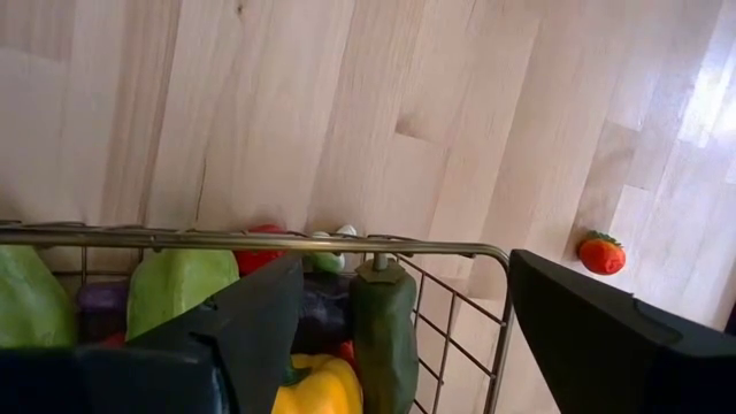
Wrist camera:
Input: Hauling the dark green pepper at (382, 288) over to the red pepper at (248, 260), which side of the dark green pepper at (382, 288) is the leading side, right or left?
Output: left
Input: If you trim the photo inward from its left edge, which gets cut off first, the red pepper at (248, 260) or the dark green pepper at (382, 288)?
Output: the red pepper
